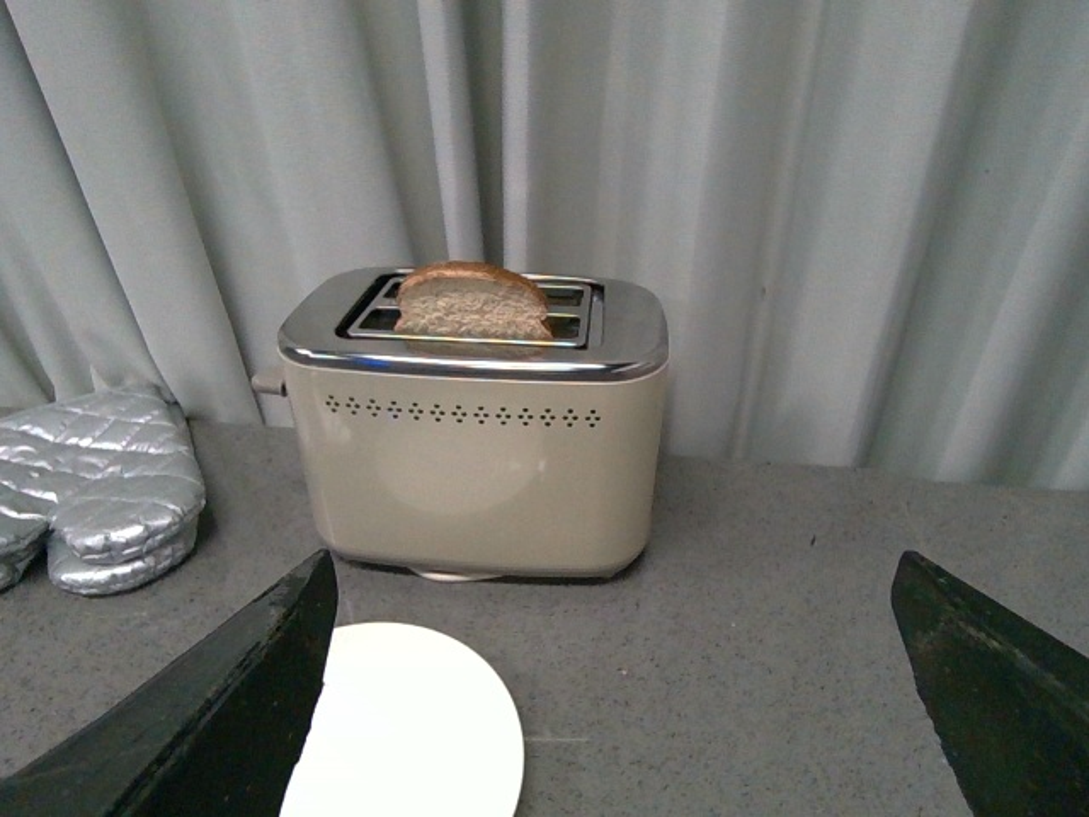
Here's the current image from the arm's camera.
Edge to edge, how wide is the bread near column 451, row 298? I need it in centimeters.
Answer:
Just about 4.6 centimeters.
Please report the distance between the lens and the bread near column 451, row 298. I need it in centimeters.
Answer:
I'd estimate 40.7 centimeters.
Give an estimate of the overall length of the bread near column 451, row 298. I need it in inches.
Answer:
I'd say 3.6 inches.
